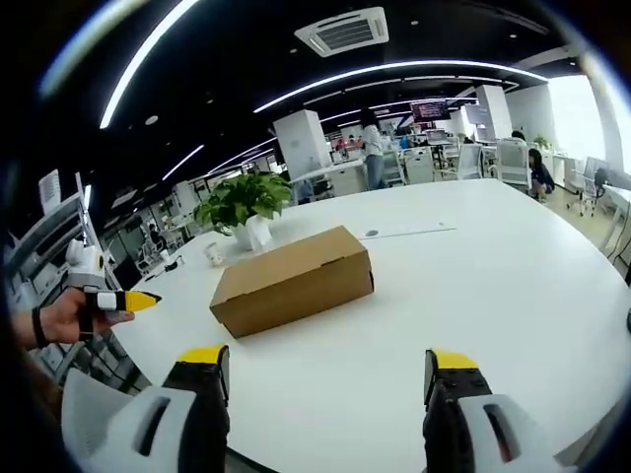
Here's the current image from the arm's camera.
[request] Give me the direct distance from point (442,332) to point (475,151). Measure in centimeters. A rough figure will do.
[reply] Roughly 264 centimeters.
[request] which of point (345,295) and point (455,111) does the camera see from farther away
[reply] Point (455,111).
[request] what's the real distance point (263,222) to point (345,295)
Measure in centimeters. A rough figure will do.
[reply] Roughly 56 centimeters.
